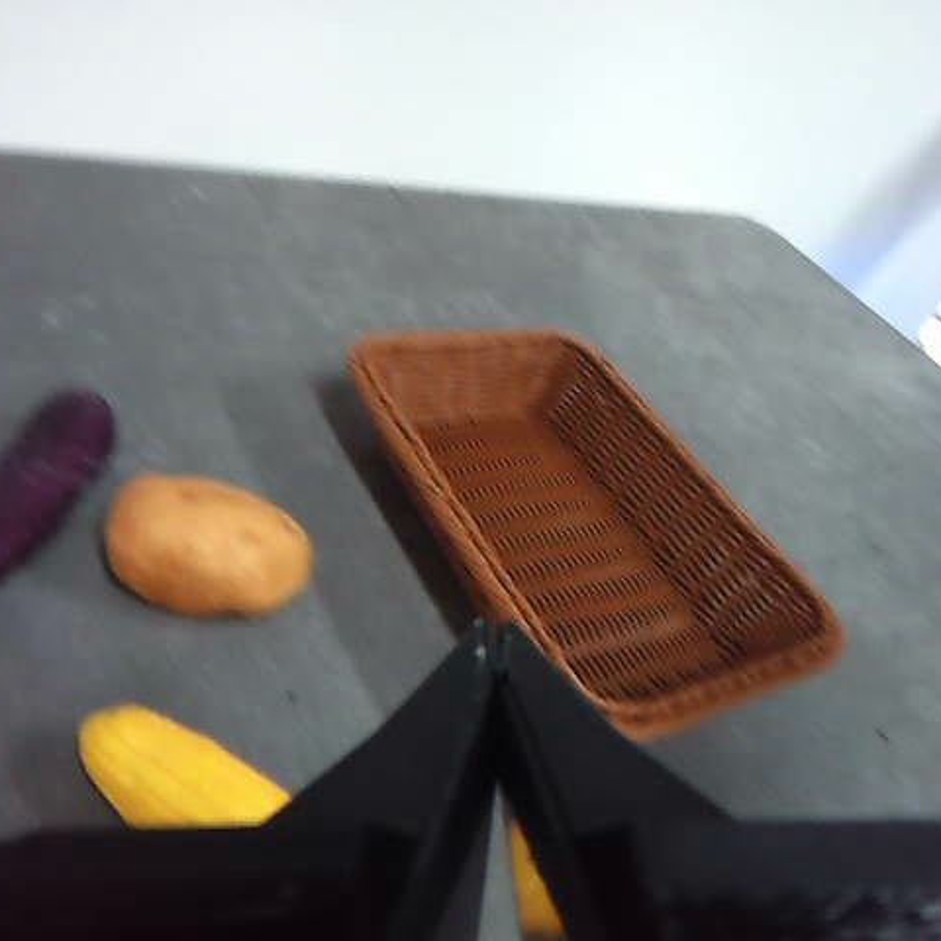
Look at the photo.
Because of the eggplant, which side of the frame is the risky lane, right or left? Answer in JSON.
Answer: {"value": "left"}
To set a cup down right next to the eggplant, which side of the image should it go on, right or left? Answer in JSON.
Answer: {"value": "left"}
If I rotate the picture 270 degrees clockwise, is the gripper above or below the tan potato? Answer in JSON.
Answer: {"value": "above"}
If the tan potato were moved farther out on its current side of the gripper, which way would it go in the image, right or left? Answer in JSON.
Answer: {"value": "left"}
